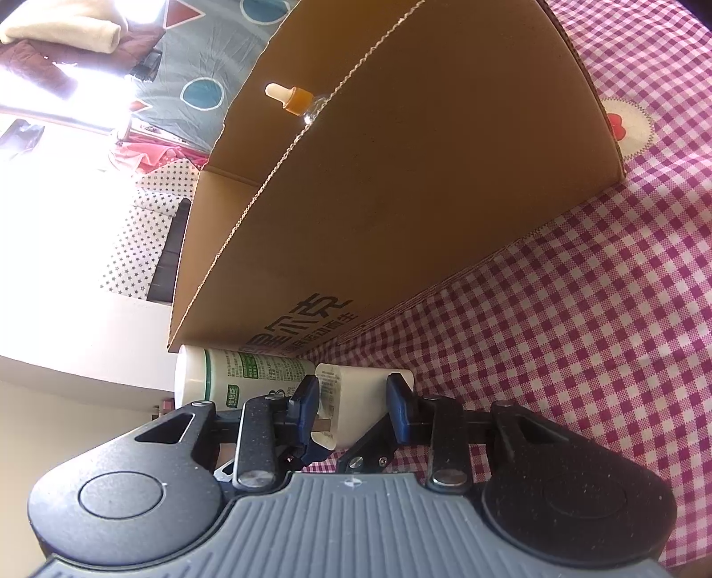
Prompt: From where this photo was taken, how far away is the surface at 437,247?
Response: 5.5 inches.

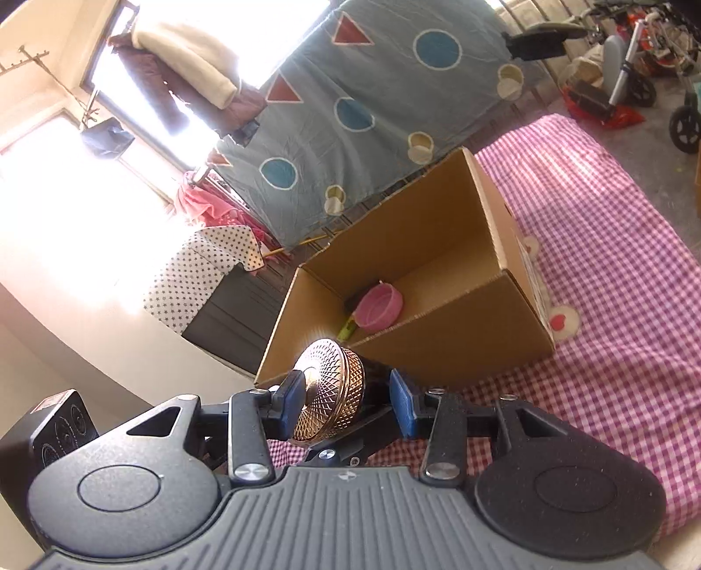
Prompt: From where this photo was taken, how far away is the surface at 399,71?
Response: 47.0 inches.

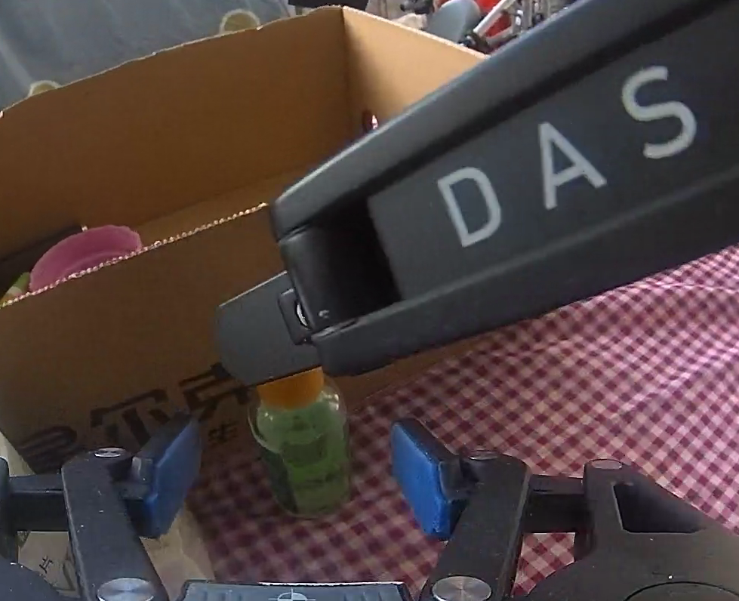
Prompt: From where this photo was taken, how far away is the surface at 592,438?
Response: 8.7 inches.

